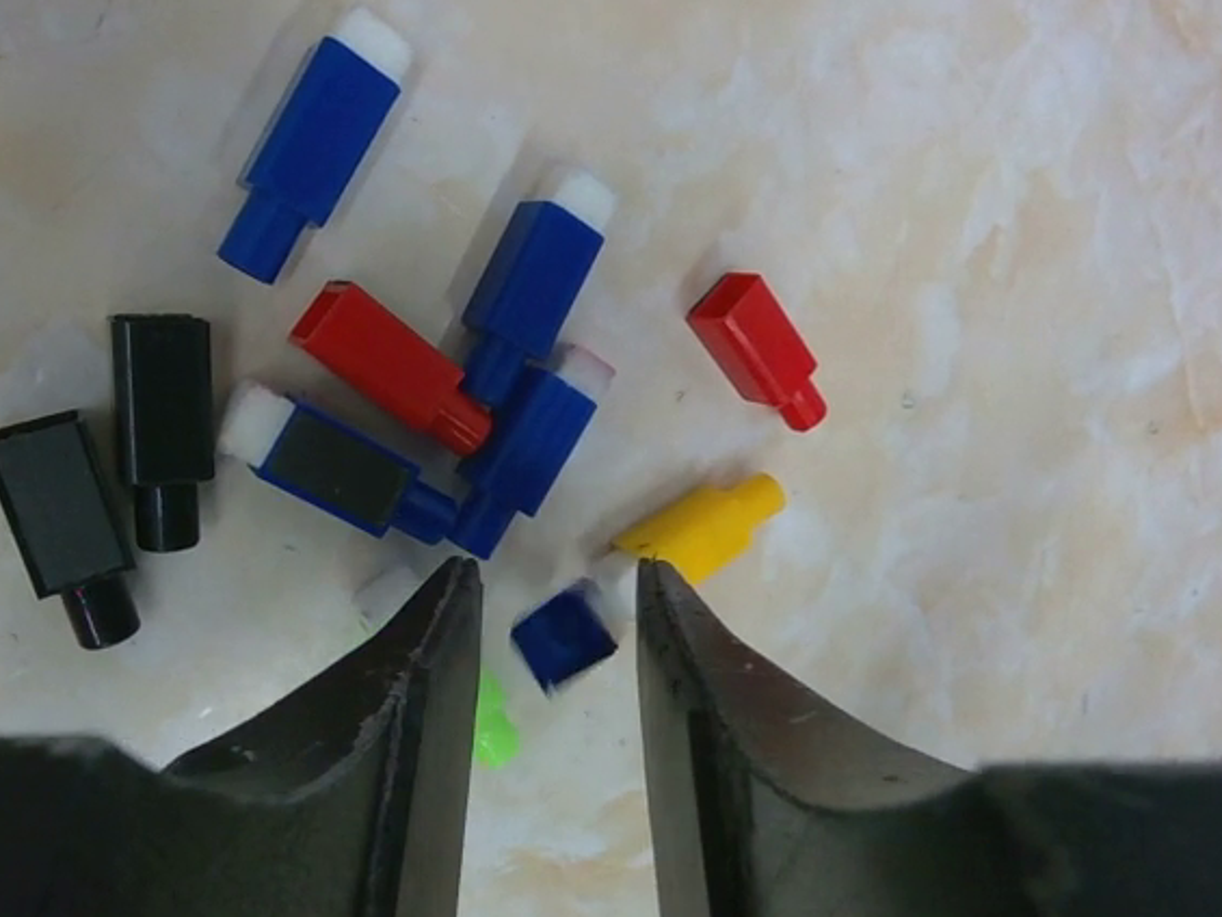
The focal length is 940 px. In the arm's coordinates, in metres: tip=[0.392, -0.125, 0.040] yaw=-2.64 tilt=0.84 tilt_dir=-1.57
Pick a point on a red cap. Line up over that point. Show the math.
Red cap: pixel (353, 334)
Spot straight below the gripper: (492, 551)
Gap right in the image ≈ -0.028 m
Gap up in the image ≈ 0.040 m
Image right, in the arm's axes = (cos(yaw), sin(yaw)) = (cos(-2.64), sin(-2.64)) = (-0.877, -0.481)
Image up, in the arm's axes = (-sin(yaw), cos(yaw)) = (0.481, -0.877)
Move = gap right × image right + gap up × image up = -0.028 × (-0.877, -0.481) + 0.040 × (0.481, -0.877) = (0.044, -0.022) m
Goal = tip + move = (0.392, -0.125) + (0.044, -0.022) = (0.436, -0.147) m
Distance to move = √(0.044² + (-0.022)²) = 0.049 m
Lined up before the move (within 0.02 m)? 0.049 ≥ 0.02, so no
